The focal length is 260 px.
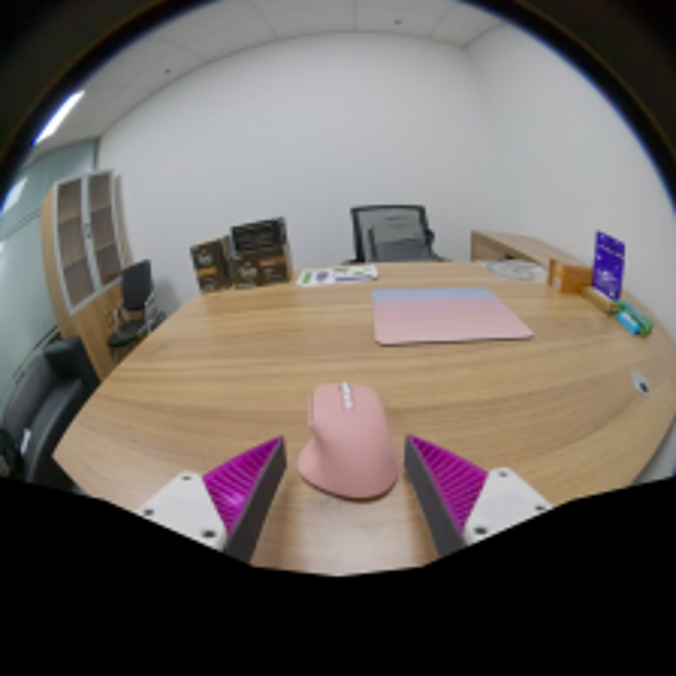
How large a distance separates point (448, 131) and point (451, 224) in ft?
2.426

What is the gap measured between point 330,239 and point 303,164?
1.939ft

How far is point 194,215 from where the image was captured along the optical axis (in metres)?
1.697

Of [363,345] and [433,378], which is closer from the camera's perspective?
[433,378]

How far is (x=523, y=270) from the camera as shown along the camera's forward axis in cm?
62.1

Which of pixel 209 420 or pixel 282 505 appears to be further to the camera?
pixel 209 420

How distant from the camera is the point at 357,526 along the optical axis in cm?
15.4

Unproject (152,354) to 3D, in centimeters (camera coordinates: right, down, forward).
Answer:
(-35.4, 3.3, 41.0)

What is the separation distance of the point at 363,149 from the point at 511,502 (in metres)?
1.915

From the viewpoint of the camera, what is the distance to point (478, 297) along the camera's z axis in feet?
1.544

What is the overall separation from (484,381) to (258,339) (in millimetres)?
335

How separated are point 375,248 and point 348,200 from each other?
643mm

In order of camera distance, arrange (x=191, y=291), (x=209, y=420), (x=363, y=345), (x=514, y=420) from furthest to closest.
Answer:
(x=191, y=291) > (x=363, y=345) > (x=209, y=420) > (x=514, y=420)

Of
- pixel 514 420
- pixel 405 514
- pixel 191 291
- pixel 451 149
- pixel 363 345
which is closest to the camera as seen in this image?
pixel 405 514

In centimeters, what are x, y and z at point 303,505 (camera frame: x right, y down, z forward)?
(-2.7, 13.0, 17.3)

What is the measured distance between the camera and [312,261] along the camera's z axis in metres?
1.863

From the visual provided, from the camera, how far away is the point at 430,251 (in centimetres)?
123.0

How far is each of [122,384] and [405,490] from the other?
448mm

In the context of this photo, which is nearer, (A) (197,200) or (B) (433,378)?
(B) (433,378)

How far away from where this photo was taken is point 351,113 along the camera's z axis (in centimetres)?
130.1

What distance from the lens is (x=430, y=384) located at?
282 millimetres

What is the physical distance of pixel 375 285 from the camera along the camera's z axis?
585 millimetres

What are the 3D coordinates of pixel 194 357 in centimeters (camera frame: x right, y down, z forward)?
(-23.4, 3.3, 38.4)
